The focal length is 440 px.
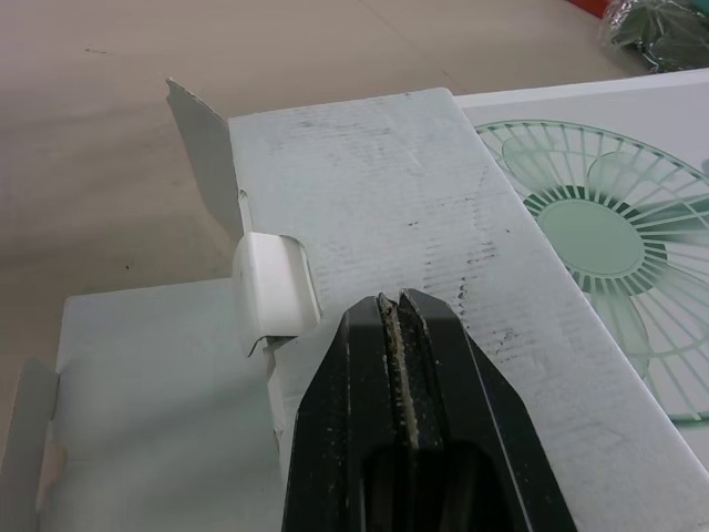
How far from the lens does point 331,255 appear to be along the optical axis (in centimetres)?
11.5

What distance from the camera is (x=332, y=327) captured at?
101 mm

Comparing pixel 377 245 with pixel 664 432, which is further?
pixel 377 245

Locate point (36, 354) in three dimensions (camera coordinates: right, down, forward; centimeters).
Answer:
(-14.1, 3.8, 18.9)

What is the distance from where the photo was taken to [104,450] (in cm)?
16.5

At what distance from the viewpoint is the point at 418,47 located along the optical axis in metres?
0.368

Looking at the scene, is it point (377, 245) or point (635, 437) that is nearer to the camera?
point (635, 437)

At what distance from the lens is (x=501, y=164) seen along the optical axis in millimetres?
140

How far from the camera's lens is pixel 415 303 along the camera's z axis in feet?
0.305

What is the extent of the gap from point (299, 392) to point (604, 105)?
0.516ft

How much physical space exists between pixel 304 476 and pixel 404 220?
0.266 feet

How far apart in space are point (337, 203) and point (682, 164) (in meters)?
0.116

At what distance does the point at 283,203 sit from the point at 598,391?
0.303ft

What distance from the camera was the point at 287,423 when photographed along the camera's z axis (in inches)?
3.32

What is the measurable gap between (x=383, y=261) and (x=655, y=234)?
7.9cm

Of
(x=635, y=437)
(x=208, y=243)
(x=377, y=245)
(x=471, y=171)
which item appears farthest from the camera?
(x=208, y=243)

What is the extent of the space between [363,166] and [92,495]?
15.2 centimetres

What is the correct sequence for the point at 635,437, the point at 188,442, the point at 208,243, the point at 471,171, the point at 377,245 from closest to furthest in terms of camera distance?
the point at 635,437
the point at 377,245
the point at 471,171
the point at 188,442
the point at 208,243

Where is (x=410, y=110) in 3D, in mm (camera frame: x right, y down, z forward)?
(19, -56, 154)

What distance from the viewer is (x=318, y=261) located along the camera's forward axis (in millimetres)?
113

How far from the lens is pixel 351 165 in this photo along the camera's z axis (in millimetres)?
136

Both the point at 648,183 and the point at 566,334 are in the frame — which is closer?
the point at 566,334

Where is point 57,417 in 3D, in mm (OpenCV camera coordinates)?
(-120, 60, 173)
